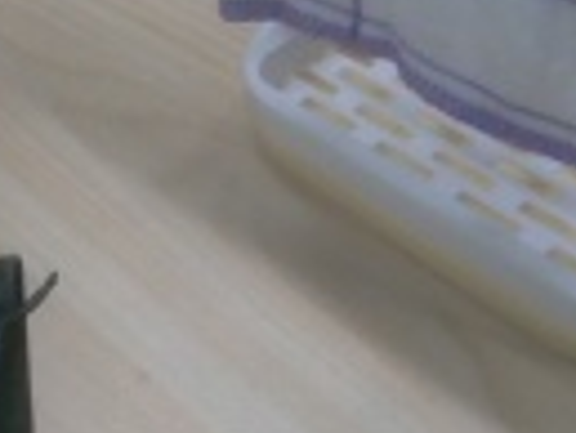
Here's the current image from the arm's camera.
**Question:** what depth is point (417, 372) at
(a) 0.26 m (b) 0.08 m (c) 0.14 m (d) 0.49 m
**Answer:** (a) 0.26 m

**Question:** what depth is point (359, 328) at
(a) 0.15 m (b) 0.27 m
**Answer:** (b) 0.27 m

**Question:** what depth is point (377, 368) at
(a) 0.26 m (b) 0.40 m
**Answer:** (a) 0.26 m

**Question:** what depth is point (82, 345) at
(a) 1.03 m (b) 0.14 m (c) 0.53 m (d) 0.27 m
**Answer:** (d) 0.27 m

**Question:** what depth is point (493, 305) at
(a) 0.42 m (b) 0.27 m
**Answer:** (b) 0.27 m

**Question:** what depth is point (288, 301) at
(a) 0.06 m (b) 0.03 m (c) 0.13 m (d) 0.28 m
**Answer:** (d) 0.28 m

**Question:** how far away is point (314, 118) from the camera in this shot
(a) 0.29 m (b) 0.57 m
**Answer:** (a) 0.29 m

